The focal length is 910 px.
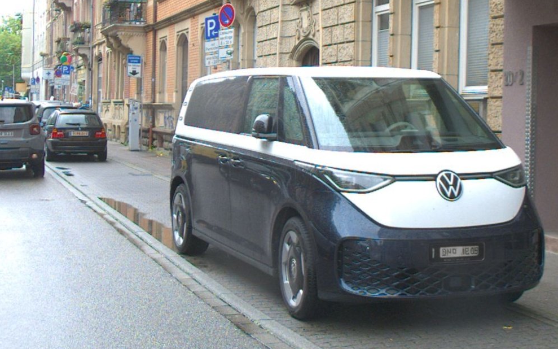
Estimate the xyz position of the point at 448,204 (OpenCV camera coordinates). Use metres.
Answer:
(1.20, 0.20, 6.57)

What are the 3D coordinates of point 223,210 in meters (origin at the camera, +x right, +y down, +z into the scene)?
(-0.52, 0.33, 8.60)

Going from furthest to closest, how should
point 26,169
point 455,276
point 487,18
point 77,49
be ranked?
point 77,49 > point 26,169 > point 487,18 > point 455,276

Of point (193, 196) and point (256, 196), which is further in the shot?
point (193, 196)

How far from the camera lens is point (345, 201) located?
21.4 feet

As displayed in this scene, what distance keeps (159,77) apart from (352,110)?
22.5m

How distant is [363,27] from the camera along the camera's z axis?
599 inches

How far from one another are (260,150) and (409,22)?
6.84 meters

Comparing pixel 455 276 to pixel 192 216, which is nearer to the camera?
pixel 455 276

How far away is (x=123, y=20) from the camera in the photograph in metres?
33.5

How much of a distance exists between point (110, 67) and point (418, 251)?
36304mm

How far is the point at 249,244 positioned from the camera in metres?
7.93

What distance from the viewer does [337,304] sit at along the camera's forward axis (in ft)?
21.9

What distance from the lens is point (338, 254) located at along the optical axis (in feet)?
21.1

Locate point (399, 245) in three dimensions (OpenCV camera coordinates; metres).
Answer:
(0.83, 0.46, 6.40)

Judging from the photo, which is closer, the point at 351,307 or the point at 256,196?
the point at 351,307

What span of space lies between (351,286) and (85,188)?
11.6 metres

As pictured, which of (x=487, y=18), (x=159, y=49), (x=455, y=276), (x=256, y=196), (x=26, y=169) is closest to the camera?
(x=455, y=276)

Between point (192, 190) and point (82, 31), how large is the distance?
42.0 m

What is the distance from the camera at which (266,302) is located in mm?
7504

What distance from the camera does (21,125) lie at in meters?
18.9

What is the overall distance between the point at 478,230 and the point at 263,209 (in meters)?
1.88

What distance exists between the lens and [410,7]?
13889 mm
